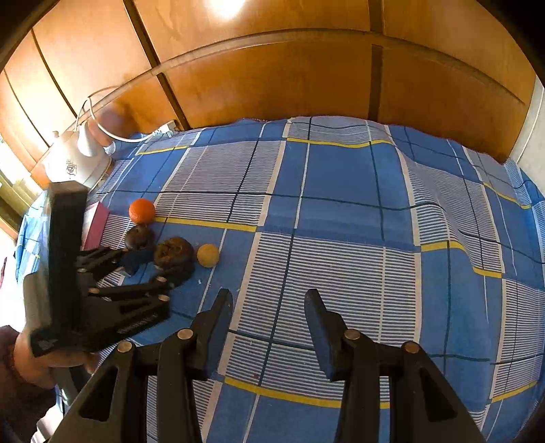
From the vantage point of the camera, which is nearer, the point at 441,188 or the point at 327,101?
the point at 441,188

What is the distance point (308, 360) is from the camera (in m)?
0.154

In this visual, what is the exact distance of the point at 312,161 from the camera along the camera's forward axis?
0.263 m

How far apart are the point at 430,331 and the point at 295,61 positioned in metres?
0.401

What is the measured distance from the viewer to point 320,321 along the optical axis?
88 mm

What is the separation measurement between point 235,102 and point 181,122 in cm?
14.4

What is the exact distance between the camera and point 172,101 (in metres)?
0.341

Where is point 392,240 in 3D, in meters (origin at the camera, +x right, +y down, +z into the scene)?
(0.130, 0.002, 0.191)

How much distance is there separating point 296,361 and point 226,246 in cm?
13.7

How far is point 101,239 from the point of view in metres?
0.271

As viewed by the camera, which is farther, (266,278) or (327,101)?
(327,101)

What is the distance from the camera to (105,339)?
0.093 meters

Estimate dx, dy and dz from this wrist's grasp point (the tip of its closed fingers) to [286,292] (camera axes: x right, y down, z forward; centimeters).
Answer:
(1.6, 1.4, 6.0)

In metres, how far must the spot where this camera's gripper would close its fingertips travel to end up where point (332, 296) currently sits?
0.078

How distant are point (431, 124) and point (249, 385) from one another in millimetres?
481

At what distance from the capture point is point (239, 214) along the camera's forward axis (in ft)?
0.799

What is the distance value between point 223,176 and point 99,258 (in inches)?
7.63

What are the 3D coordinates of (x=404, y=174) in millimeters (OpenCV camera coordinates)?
(164, -76, 204)

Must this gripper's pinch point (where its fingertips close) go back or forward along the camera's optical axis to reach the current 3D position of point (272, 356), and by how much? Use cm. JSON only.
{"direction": "forward", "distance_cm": 3.1}

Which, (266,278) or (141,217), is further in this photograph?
(141,217)

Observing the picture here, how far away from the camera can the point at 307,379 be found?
145mm

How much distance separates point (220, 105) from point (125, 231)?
0.291 m

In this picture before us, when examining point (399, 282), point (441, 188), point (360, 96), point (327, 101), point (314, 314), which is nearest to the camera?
point (314, 314)

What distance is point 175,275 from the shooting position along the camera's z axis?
18.5 cm

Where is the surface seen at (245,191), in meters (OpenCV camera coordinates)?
(-0.029, -0.059, 0.259)

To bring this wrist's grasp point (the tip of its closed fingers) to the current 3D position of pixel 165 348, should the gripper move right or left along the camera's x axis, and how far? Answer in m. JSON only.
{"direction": "left", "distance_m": 0.040}

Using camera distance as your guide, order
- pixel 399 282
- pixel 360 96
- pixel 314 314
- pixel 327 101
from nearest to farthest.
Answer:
pixel 314 314, pixel 399 282, pixel 360 96, pixel 327 101
